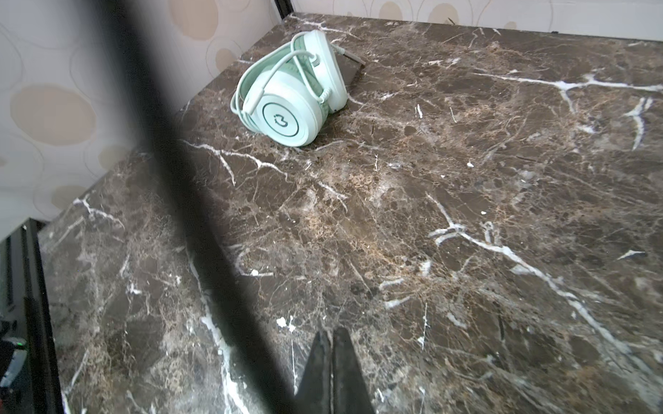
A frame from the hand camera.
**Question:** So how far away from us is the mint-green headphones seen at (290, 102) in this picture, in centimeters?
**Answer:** roughly 28.4cm

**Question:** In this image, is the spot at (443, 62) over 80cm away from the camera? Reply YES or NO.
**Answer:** NO

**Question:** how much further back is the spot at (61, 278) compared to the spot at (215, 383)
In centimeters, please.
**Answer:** roughly 13.8cm

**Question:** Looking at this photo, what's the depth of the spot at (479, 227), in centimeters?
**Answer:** roughly 23.1cm

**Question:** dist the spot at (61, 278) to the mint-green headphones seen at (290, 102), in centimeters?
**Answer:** roughly 42.9cm

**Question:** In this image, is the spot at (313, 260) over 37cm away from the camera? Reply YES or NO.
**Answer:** NO

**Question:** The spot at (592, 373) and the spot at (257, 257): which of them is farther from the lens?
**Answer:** the spot at (257, 257)

